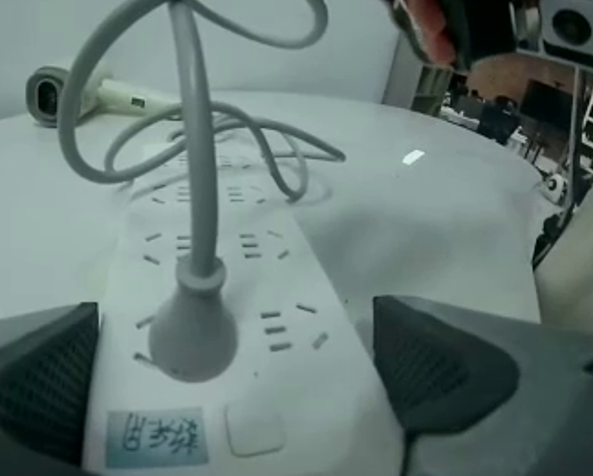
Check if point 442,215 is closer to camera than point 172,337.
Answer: no
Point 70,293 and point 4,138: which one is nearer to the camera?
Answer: point 70,293
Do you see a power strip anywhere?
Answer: yes
